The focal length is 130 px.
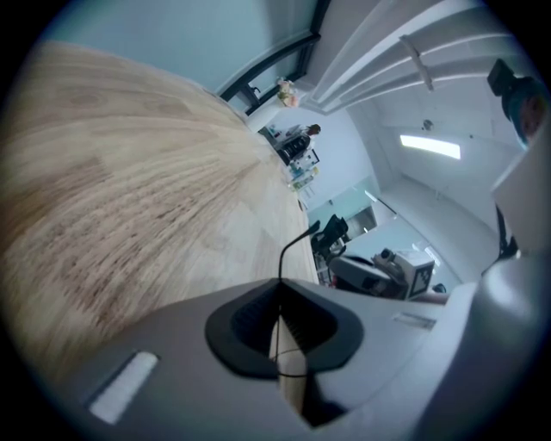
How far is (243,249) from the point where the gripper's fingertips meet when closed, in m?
0.066

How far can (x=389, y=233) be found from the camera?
248.3cm

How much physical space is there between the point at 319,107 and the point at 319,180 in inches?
68.36

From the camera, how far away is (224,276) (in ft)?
0.363

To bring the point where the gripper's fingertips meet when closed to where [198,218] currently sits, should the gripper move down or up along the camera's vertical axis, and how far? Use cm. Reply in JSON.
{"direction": "up", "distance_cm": 5.0}

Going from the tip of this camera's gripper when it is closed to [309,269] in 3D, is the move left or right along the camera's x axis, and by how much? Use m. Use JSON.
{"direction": "right", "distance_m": 0.074}

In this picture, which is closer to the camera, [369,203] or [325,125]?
[325,125]

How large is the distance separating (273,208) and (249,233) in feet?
0.454

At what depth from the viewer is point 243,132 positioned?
0.482 m

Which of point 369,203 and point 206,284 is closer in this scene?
point 206,284

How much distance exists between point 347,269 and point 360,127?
12.110ft

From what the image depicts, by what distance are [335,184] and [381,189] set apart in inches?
62.62

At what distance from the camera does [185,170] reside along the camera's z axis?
0.434 ft

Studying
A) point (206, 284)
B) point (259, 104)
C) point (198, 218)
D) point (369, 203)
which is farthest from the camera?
point (369, 203)

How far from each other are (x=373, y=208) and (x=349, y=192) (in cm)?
110.8

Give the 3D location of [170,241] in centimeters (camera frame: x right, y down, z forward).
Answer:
(-8.3, 2.1, 8.5)

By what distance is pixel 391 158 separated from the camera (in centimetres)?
274.8

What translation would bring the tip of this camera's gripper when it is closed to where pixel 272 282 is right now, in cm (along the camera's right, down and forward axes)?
(-1.2, 0.3, -0.7)

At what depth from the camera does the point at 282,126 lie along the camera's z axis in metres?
2.550

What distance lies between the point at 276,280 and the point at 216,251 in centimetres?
6.4

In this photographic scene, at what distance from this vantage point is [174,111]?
0.509 feet

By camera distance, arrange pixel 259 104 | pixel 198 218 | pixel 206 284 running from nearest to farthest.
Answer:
1. pixel 206 284
2. pixel 198 218
3. pixel 259 104

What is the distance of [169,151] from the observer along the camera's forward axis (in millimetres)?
120

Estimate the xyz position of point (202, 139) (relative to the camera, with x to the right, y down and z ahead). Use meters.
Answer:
(-0.132, -0.135, 0.195)

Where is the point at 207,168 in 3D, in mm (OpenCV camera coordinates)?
(-102, -70, 173)

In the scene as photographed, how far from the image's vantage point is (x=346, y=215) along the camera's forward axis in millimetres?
3660

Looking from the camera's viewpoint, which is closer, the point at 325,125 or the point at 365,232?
the point at 325,125
